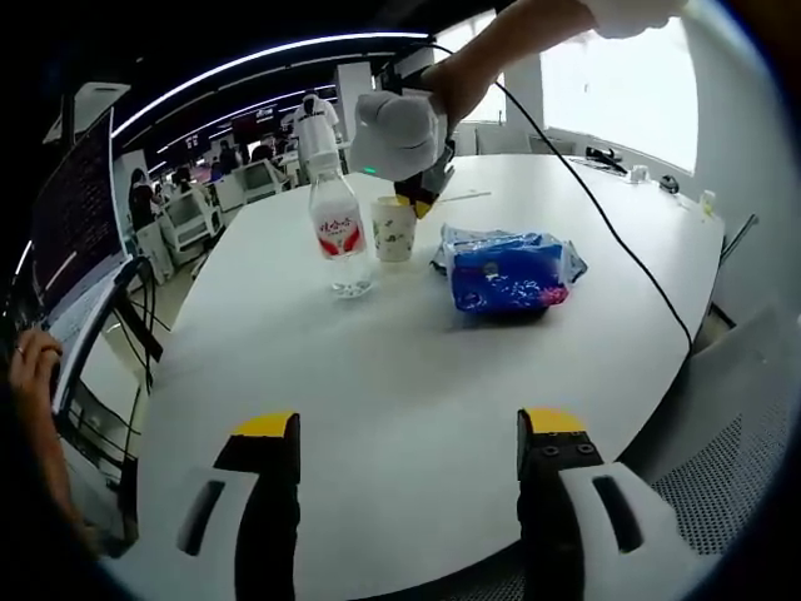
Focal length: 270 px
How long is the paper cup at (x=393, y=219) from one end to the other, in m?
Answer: About 0.090m, I think.
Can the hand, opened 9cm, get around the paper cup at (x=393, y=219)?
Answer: Yes.
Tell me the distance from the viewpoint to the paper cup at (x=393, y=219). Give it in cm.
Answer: Depth: 33.4cm.
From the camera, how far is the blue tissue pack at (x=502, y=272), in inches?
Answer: Depth: 10.9in.
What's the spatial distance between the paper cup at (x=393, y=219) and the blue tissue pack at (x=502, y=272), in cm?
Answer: Around 15.4cm.
